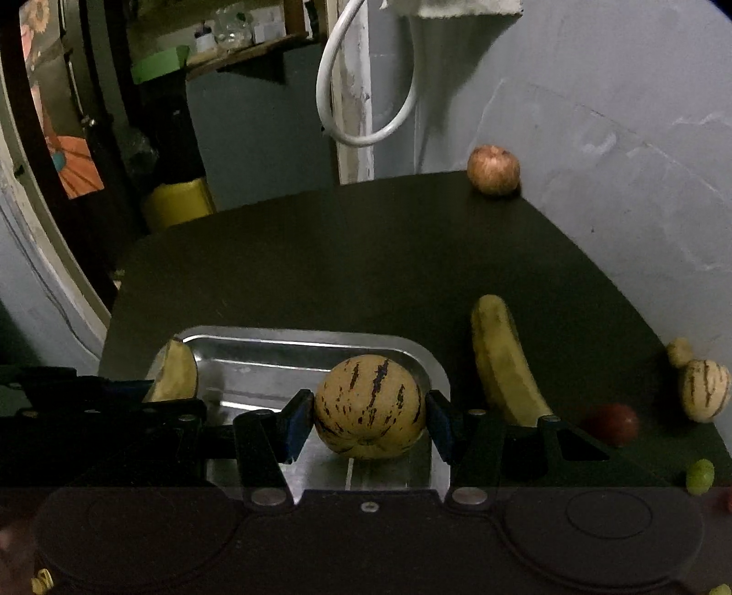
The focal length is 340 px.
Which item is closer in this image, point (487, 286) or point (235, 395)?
point (235, 395)

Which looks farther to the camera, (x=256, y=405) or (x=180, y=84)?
(x=180, y=84)

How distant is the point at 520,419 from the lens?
0.539 feet

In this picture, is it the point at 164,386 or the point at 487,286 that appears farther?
the point at 487,286

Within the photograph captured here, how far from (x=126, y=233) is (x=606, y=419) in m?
1.63

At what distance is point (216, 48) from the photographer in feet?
3.96

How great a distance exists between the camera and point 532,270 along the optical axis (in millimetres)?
287

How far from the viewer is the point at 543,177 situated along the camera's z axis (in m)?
0.34

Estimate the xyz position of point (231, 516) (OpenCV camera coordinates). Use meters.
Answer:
(-0.023, 0.034, 0.047)

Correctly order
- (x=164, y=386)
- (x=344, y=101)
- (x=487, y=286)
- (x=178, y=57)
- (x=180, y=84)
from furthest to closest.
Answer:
1. (x=180, y=84)
2. (x=178, y=57)
3. (x=344, y=101)
4. (x=487, y=286)
5. (x=164, y=386)

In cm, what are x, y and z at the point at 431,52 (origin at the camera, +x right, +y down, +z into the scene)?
(10.2, -44.0, 44.2)

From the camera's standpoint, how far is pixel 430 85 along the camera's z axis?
19.43 inches

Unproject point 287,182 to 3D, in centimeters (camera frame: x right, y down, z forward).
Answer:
(-26.6, -42.3, 100.8)

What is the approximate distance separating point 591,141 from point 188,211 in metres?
1.57

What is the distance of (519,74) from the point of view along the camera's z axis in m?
0.30

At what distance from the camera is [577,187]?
29.1cm

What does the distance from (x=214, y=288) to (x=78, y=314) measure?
69.4cm

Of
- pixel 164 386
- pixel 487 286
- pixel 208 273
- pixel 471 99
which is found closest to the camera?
pixel 164 386

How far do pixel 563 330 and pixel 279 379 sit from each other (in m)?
0.22

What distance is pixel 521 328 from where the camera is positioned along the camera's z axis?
0.801ft

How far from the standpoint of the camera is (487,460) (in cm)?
7.0

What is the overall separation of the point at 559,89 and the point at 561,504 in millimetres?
376

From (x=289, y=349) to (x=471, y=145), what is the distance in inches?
16.31
